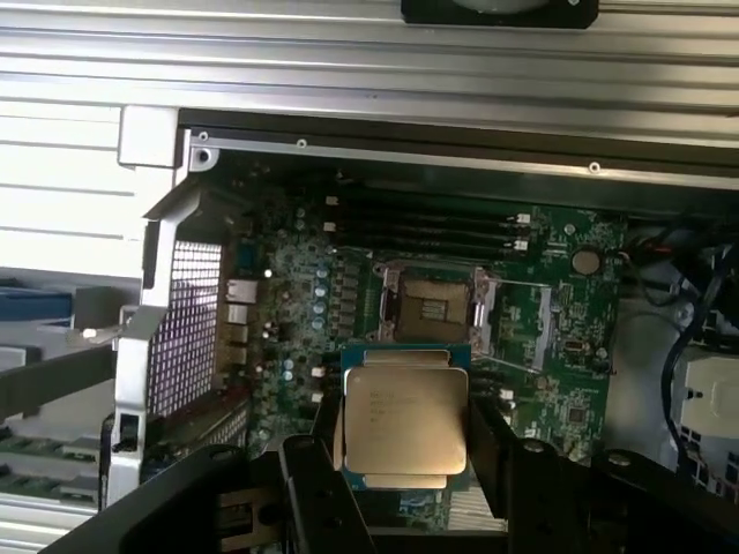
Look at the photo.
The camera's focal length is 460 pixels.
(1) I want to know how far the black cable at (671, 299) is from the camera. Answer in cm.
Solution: 36 centimeters.
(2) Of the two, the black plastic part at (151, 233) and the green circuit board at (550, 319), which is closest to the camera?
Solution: The black plastic part.
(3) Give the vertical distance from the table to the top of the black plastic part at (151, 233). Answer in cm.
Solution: 15 centimeters.
